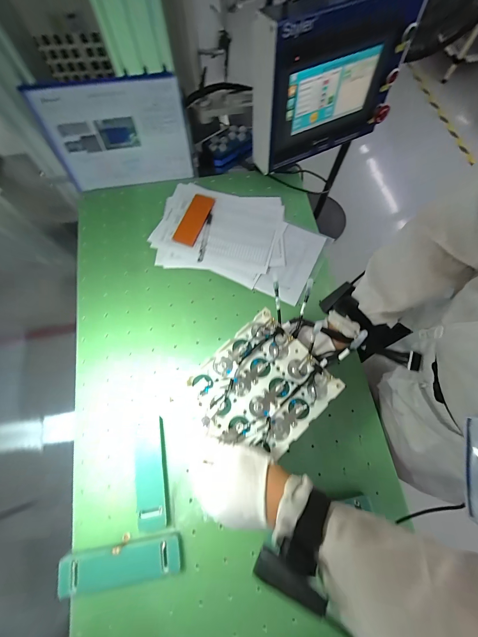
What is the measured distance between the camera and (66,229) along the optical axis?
1.039 meters

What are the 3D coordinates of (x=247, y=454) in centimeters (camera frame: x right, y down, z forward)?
(1.1, 17.5, 33.2)

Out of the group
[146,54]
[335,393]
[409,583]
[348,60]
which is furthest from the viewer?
[146,54]

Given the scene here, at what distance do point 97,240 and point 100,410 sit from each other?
40.2 cm

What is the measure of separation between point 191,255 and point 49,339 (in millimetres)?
820

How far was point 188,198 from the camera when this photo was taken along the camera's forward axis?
677mm

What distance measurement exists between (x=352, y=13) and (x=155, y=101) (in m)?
0.387

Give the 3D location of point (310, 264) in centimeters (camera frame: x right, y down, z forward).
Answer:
(17.8, -13.3, 64.1)

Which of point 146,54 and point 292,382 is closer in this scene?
point 292,382

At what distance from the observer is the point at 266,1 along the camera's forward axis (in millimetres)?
425

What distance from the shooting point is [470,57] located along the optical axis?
1762 millimetres

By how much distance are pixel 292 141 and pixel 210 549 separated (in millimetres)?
863

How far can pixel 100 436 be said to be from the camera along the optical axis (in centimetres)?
50.7

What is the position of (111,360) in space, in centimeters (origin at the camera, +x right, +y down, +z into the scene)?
(-27.7, 9.1, 56.1)

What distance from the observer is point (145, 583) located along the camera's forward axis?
0.443m

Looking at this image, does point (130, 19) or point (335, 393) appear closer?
point (335, 393)

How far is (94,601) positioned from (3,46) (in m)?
0.967

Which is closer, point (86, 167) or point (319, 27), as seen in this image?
point (319, 27)

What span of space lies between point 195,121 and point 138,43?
0.170m

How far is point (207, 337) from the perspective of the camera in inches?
22.97

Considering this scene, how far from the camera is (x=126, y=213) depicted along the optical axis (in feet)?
2.186

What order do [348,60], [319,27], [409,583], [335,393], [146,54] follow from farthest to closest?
[146,54] > [348,60] > [319,27] > [335,393] > [409,583]

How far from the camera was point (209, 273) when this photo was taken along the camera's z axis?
0.627 meters
